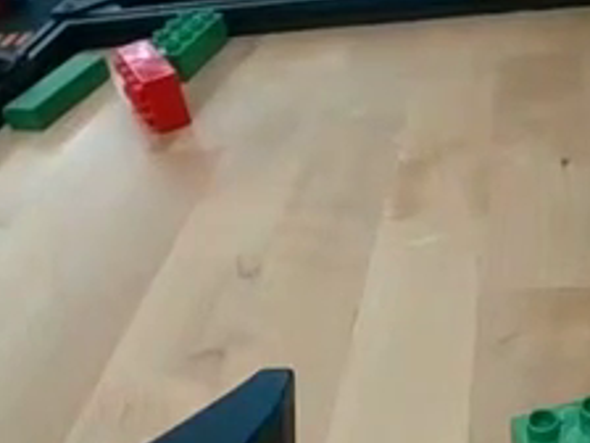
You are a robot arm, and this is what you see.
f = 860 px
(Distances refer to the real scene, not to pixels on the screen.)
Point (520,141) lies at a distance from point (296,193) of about 4.4 inches.
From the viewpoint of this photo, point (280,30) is 23.4 inches away.
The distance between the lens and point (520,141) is 16.2 inches.
